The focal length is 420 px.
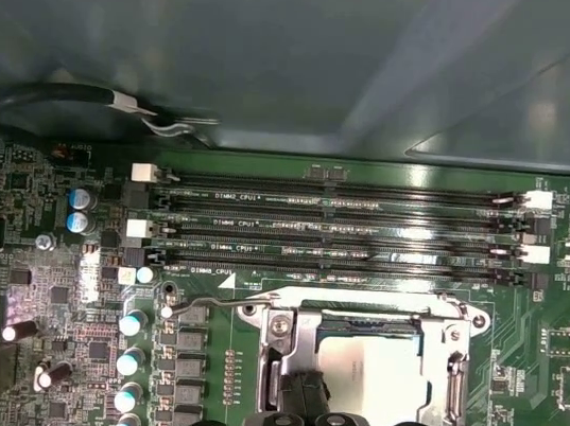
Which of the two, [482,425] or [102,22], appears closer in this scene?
[102,22]

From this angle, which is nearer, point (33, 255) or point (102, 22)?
point (102, 22)

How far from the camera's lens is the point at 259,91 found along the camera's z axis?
116 mm

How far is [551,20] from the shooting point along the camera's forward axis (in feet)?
0.227

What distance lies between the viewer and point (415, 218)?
0.172 metres

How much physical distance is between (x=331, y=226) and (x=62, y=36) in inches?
4.45

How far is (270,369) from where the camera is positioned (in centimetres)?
16.2

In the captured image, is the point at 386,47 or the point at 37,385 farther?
the point at 37,385

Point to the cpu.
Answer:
[373,375]

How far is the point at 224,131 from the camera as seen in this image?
15.9cm

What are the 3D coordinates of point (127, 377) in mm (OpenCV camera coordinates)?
(-62, 65, 162)

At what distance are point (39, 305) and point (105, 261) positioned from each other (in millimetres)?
31

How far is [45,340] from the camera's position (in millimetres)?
161

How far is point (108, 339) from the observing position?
162 millimetres

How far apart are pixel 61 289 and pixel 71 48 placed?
10.4 centimetres

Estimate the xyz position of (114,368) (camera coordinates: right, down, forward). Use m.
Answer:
(-0.067, 0.061, 0.162)

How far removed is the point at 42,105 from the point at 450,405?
0.178 m

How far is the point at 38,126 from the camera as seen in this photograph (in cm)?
13.6
